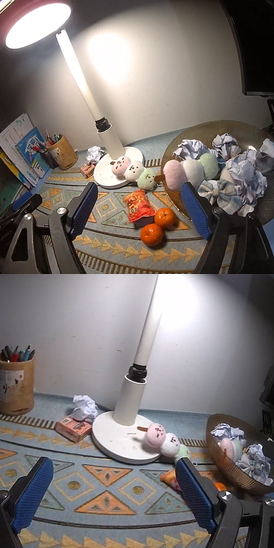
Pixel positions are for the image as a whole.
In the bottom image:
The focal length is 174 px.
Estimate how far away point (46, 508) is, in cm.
19.3
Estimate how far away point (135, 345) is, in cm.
36.8
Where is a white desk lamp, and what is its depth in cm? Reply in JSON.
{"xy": [151, 335], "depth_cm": 28.8}
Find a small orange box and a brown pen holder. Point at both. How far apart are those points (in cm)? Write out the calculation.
Small orange box: pixel (73, 430), depth ≈ 31.5 cm
Brown pen holder: pixel (14, 387), depth ≈ 30.5 cm
Difference across the image ≈ 15.0 cm
Depth difference = 31.5 − 30.5 = 1.0 cm
Straight-line distance = √(difference across the image² + depth difference²) = √(15.0² + 1.0²) = 15.0 cm
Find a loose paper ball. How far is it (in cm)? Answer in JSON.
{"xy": [84, 407], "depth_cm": 34.0}
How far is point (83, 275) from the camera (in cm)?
28.2
